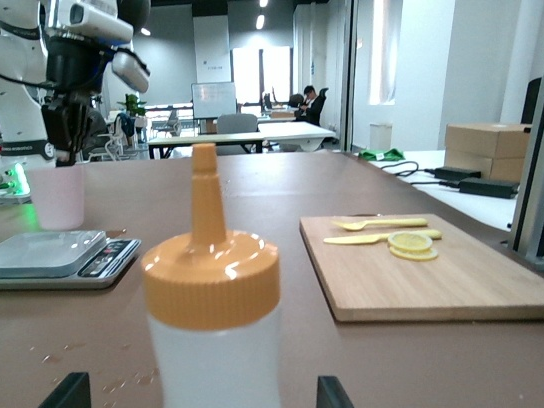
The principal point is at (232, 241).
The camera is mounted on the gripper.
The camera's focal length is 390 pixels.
- Could you work out the 3D offset from the gripper's fingertips to the bottle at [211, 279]? Three numbers please, in inches, along the camera axes: x right, y down, z forward.
= (0.2, -1.9, -1.5)
